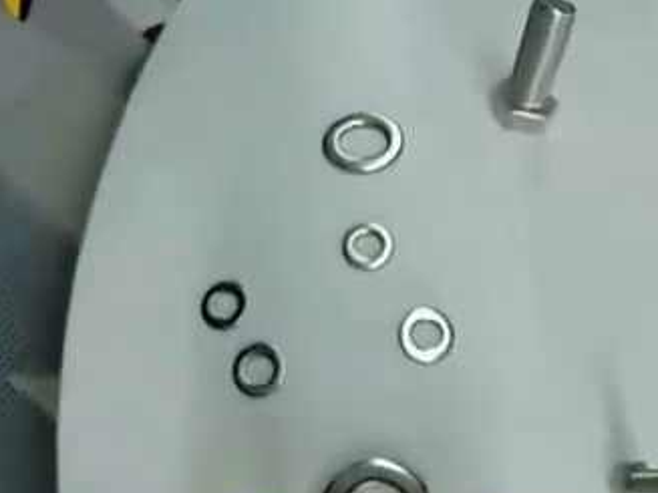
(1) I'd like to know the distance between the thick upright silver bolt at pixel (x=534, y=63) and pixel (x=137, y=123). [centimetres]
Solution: approx. 19.6 centimetres
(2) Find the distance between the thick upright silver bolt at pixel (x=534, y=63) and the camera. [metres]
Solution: approx. 0.154 metres
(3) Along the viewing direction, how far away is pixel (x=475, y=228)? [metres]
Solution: approx. 0.155 metres
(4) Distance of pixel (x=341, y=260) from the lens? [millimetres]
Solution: approx. 154 millimetres
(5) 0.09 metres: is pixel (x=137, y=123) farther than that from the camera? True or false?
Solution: true
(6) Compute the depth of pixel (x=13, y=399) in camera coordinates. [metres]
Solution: approx. 0.140 metres
